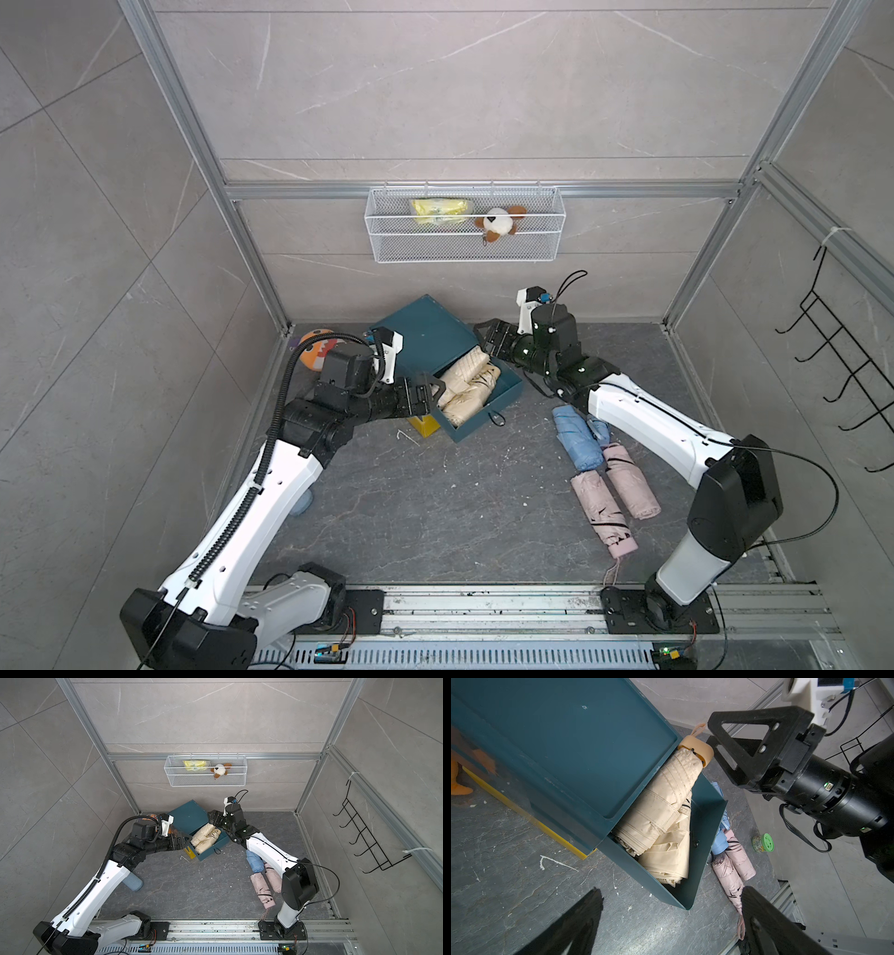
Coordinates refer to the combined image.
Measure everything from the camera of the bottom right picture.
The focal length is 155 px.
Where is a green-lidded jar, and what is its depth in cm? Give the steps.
Pixel: (762, 843)
Endpoints: (753, 847), (773, 841)
Apparent size = √((773 - 753)² + (847 - 841)²) = 21 px
Actual size ≈ 8.2 cm
Distance from the camera = focal length × actual size / apparent size = 155 × 8.2 / 21 = 60.5 cm
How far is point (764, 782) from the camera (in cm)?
16.7
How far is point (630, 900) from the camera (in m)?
0.337
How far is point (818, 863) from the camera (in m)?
0.616
